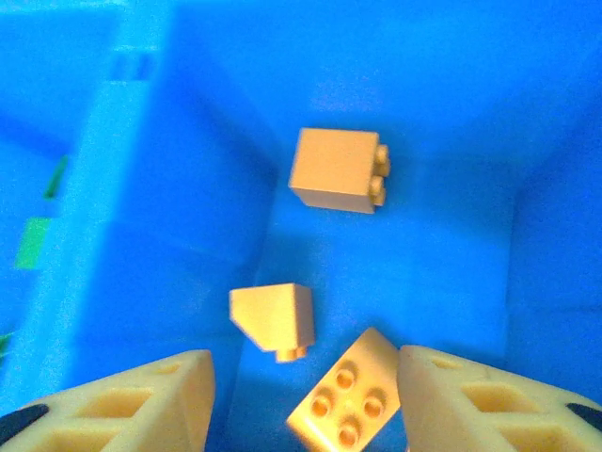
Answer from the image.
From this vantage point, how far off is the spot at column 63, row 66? I'd estimate 6.9 inches.
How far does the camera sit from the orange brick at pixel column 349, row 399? It's roughly 6.2 inches from the lens.
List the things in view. Orange toy bricks, blue bin, gripper fingers, green pieces
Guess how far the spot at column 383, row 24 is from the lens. Estimated at 4.3 inches.
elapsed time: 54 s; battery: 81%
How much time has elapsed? 54 s
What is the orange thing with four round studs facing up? A toy building brick
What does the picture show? A gripper's two pale fingers reach into a blue bin holding three orange toy bricks, with some green pieces visible beyond the bin's wall.
